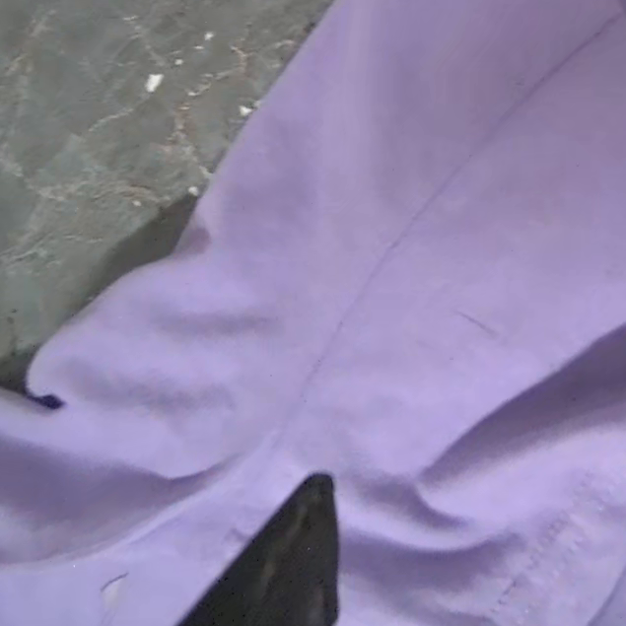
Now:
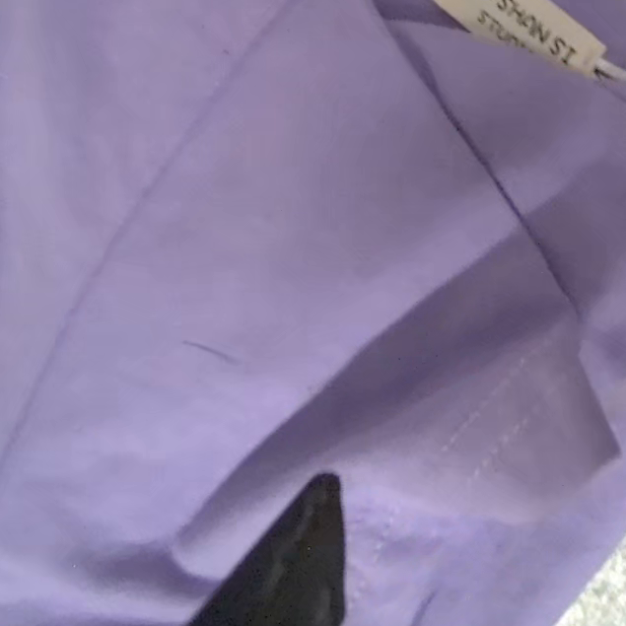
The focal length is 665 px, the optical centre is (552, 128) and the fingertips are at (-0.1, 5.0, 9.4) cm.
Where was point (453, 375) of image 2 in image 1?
out of view
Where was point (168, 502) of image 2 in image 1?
[418, 445]
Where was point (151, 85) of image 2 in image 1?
[454, 101]
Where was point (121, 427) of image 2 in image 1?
[397, 374]
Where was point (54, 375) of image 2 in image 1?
[351, 323]
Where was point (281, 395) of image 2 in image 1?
[526, 368]
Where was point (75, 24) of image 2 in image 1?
[399, 46]
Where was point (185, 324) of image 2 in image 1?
[460, 298]
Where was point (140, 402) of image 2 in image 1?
[414, 356]
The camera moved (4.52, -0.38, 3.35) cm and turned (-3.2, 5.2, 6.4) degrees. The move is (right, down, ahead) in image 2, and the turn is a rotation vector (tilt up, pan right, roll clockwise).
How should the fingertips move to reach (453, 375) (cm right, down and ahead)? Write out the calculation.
Same point in image 1: out of view, so can't triangulate
Depth by eye ≈ 14.5 cm
Right of the camera ≈ -2.1 cm
Down from the camera ≈ 5.0 cm
From the fingertips = (right, down, depth) − fingertips = (-2.1, 5.0, 14.5) − (-0.1, 5.0, 9.4) = (-2.0, 0.0, 5.1) cm
If I closed now, would that point be between the fingertips? no
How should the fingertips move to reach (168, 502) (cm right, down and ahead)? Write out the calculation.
Same point in image 1: (418, 445)
Lens distortion: small
Corrected for the turn = (418, 445) rotated by (3.2, -5.2, -6.4) degrees = (393, 422)
Disparity in x = 393 − 168 = 225 px
Pixels from centre = 393 − 552 = -159 px
Depth = (focal length × move right − pixels from centre × move ahead) ÷ disparity = (665 × 4.52 − (-159) × 3.35) ÷ 225 = (3005.8 − (-532.65)) ÷ 225 = 3538.45 ÷ 225 = 15.7 cm
Right of the camera ≈ -9.0 cm
Down from the camera ≈ 8.3 cm
From the fingertips = (right, down, depth) − fingertips = (-9.0, 8.3, 15.7) − (-0.1, 5.0, 9.4) = (-8.9, 3.3, 6.3) cm
If I closed now, would that point be between the fingertips? no
